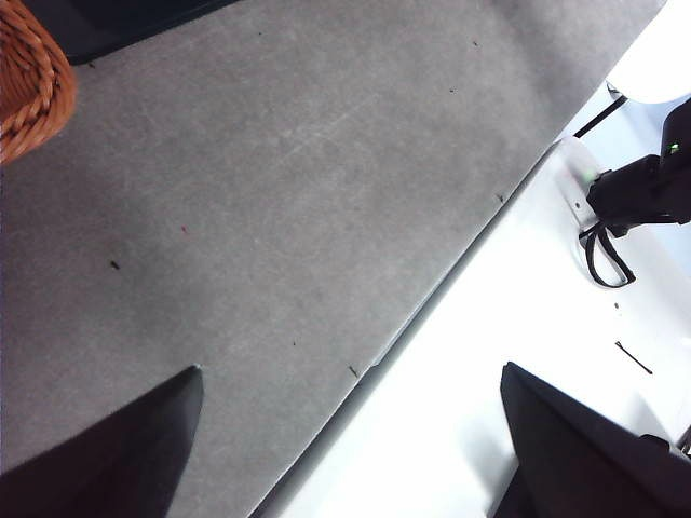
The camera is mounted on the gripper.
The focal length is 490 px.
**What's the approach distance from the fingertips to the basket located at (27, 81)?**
Approx. 129 millimetres

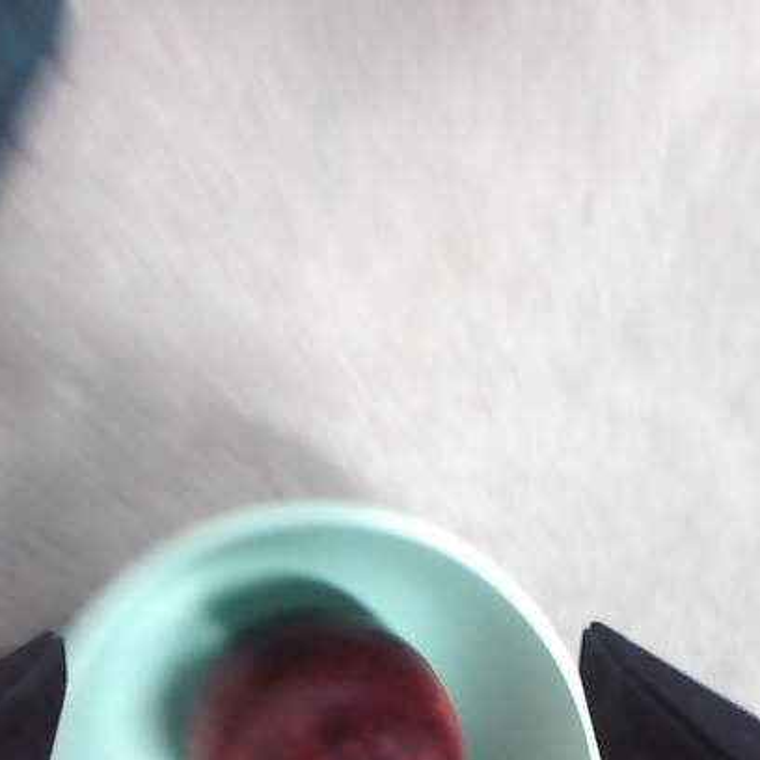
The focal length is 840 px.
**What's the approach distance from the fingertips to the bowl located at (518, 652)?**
Approx. 55 millimetres

